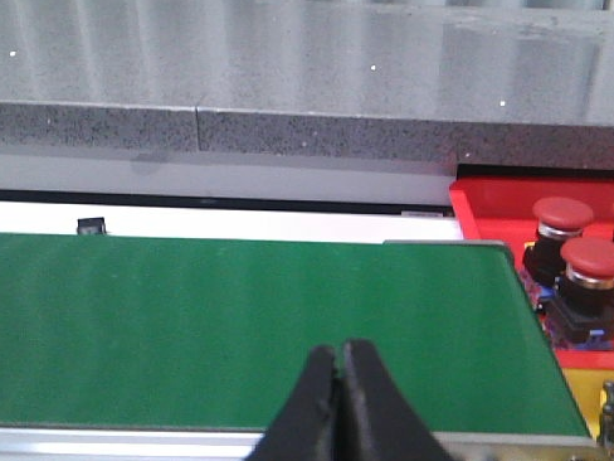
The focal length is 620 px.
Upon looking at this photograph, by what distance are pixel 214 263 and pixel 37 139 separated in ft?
0.879

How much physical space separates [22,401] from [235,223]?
29.5cm

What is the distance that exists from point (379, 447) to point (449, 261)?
288 mm

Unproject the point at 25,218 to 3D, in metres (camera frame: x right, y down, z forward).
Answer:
(-0.241, -0.010, 0.550)

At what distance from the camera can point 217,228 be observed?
534mm

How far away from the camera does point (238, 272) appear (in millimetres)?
347

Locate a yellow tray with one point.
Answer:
(583,394)

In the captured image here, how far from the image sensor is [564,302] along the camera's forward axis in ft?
1.196

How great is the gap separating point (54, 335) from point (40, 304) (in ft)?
0.098

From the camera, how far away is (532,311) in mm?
318

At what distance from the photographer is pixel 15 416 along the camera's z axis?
257 millimetres

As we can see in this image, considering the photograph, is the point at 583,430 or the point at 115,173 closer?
the point at 583,430

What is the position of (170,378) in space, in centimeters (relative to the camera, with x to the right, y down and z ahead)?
(-5.9, 6.4, 27.4)

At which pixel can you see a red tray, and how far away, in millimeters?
[482, 204], 539 millimeters

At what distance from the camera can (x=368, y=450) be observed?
0.079 m

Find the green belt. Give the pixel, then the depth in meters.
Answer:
[229, 333], 0.301 meters

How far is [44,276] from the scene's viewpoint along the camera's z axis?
344 mm

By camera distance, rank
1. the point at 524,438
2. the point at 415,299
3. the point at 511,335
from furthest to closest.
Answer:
the point at 415,299
the point at 511,335
the point at 524,438

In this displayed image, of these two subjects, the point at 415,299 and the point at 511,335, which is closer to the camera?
the point at 511,335

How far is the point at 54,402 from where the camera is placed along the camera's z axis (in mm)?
263
